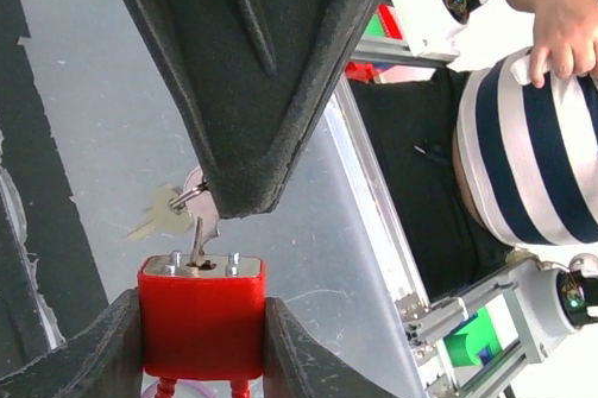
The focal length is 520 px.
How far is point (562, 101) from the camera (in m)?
0.79
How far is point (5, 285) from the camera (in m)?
0.38
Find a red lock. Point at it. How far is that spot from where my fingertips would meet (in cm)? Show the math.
Where the fingertips would meet: pixel (209, 306), depth: about 14.9 cm
Red lock: pixel (201, 301), depth: about 13.0 cm
Ahead = object depth - fingertip depth = 13.0 - 14.9 = -1.9 cm
Right of the fingertips: about -0.1 cm
Down from the fingertips: about -0.3 cm
Distance = sqrt(ahead^2 + right^2 + down^2) = sqrt((-1.9)^2 + (-0.1)^2 + (-0.3)^2) = 1.9 cm
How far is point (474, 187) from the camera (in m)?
0.89
